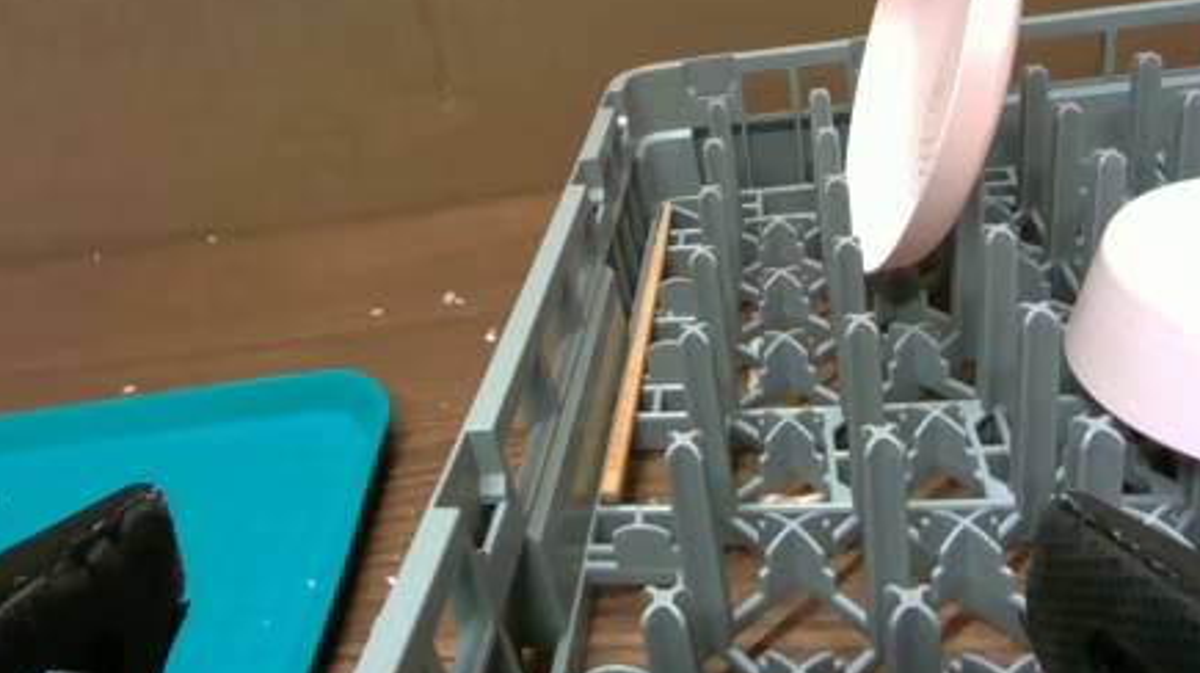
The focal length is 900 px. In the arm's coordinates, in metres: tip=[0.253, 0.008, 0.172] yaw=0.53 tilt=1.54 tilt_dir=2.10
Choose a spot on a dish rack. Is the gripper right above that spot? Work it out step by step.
Dish rack: pixel (795, 580)
Where the gripper would land: below the picture
Offset right in the picture ≈ 0.033 m
Offset up in the picture ≈ 0.131 m
Picture right, in the arm's axes = (cos(yaw), sin(yaw)) = (cos(0.53), sin(0.53)) = (0.863, 0.506)
Picture up, in the arm's axes = (-sin(yaw), cos(yaw)) = (-0.506, 0.863)
Move = offset right · picture right + offset up · picture up = 0.033 · (0.863, 0.506) + 0.131 · (-0.506, 0.863) = (-0.038, 0.130) m
Target = tip + move = (0.253, 0.008) + (-0.038, 0.130) = (0.215, 0.138) m
Distance to move = √((-0.038)² + 0.130²) = 0.135 m
Lined up (within 0.02 m)? 0.135 ≥ 0.02, so no
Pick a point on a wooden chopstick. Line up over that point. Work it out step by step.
Wooden chopstick: pixel (660, 230)
Where the gripper would land: below the picture
Offset right in the picture ≈ 0.004 m
Offset up in the picture ≈ 0.392 m
Picture right, in the arm's axes = (cos(yaw), sin(yaw)) = (cos(0.53), sin(0.53)) = (0.863, 0.506)
Picture up, in the arm's axes = (-sin(yaw), cos(yaw)) = (-0.506, 0.863)
Move = offset right · picture right + offset up · picture up = 0.004 · (0.863, 0.506) + 0.392 · (-0.506, 0.863) = (-0.195, 0.340) m
Target = tip + move = (0.253, 0.008) + (-0.195, 0.340) = (0.058, 0.348) m
Distance to move = √((-0.195)² + 0.340²) = 0.392 m
Lined up before the move (within 0.02 m)? 0.392 ≥ 0.02, so no
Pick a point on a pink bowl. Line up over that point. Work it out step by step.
Pink bowl: pixel (944, 147)
Where the gripper would land: below the picture
Offset right in the picture ≈ 0.110 m
Offset up in the picture ≈ 0.223 m
Picture right, in the arm's axes = (cos(yaw), sin(yaw)) = (cos(0.53), sin(0.53)) = (0.863, 0.506)
Picture up, in the arm's axes = (-sin(yaw), cos(yaw)) = (-0.506, 0.863)
Move = offset right · picture right + offset up · picture up = 0.110 · (0.863, 0.506) + 0.223 · (-0.506, 0.863) = (-0.018, 0.248) m
Target = tip + move = (0.253, 0.008) + (-0.018, 0.248) = (0.235, 0.256) m
Distance to move = √((-0.018)² + 0.248²) = 0.249 m
Lined up before the move (within 0.02 m)? 0.249 ≥ 0.02, so no
